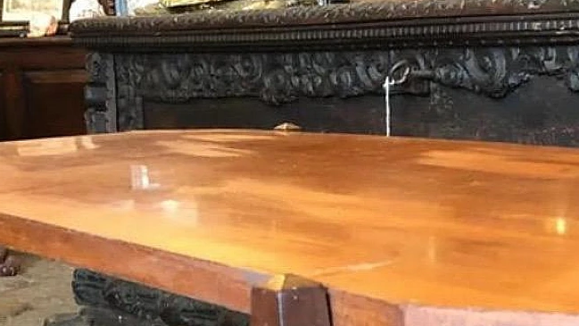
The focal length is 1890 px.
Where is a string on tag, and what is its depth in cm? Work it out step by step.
Position in the image: (392, 84)
Edge pixels: (385, 134), (401, 61)
Size in the image = sqrt((401 - 385)^2 + (134 - 61)^2) = 75 px
Physical size ≈ 10.2 cm
Depth = focal length * physical size / size in the image = 1890 * 10.2 / 75 = 257.0 cm
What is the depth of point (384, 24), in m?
2.568
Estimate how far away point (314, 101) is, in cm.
273.3
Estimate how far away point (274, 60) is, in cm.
276.1
